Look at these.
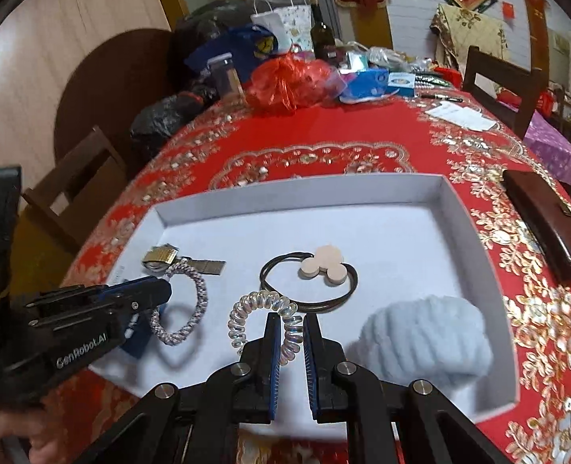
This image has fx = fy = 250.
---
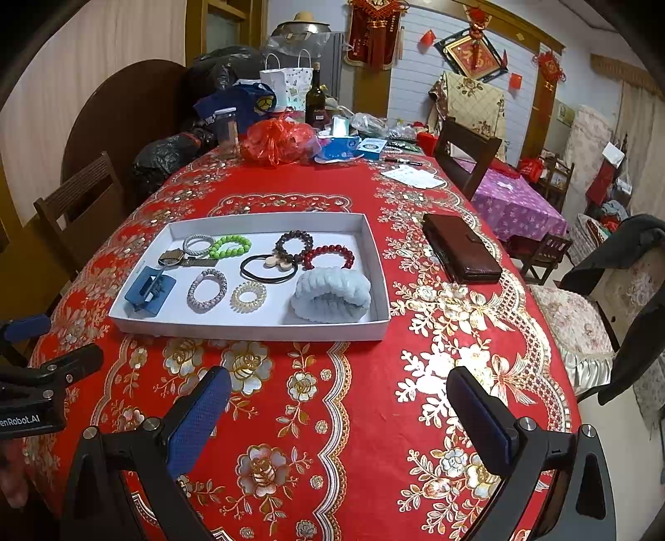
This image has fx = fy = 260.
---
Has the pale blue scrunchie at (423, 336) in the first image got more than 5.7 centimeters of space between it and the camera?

Yes.

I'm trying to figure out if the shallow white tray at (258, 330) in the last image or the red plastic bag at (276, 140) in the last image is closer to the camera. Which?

The shallow white tray.

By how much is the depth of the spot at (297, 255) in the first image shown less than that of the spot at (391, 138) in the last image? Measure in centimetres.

68.0 centimeters.

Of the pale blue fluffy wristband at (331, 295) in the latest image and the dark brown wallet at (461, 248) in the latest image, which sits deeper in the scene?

The dark brown wallet.

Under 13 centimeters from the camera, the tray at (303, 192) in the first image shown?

No.

